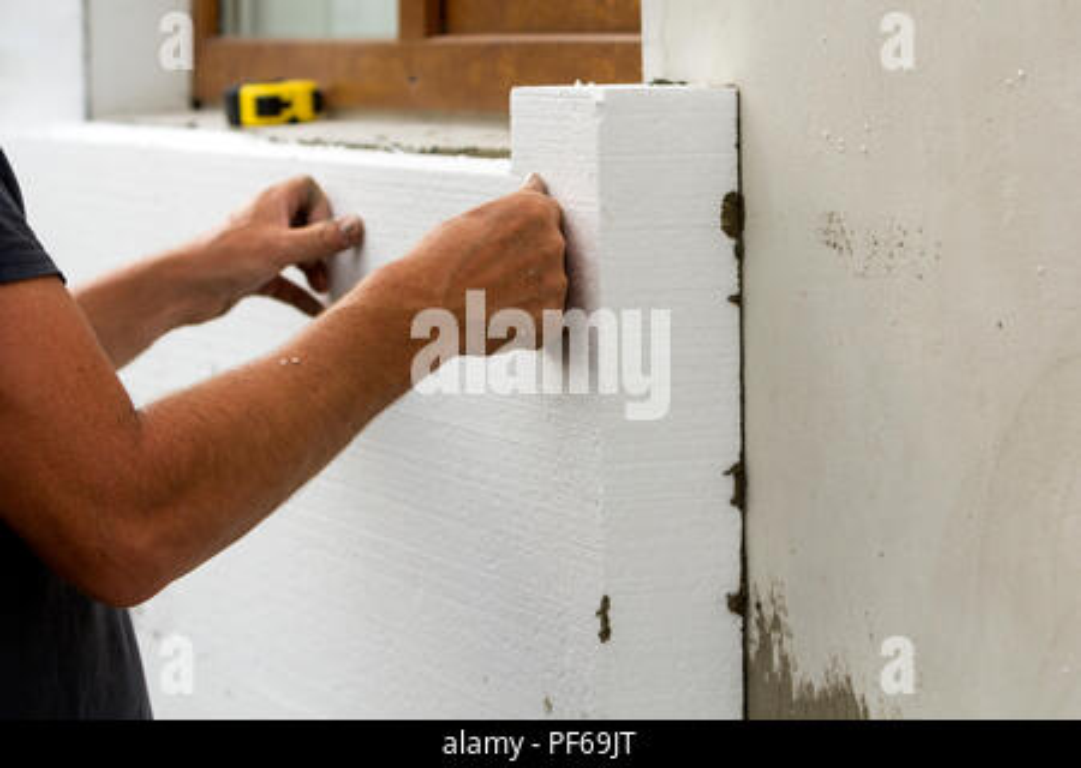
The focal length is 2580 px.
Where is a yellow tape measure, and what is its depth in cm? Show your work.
Pixel: (275, 102)
Opposite edges: (227, 106), (323, 99)
Span in the image = sqrt((323 - 227)^2 + (106 - 99)^2) = 96 px
True span: about 7.5 cm
Distance = focal length * true span / span in the image = 2580 * 7.5 / 96 = 201.6 cm
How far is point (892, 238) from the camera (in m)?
1.446
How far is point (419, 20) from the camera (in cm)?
193.3
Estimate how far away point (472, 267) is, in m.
1.507
